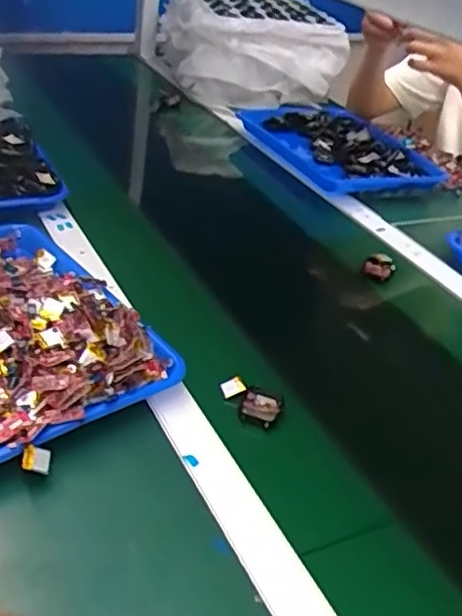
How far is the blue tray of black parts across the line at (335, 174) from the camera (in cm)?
117.1
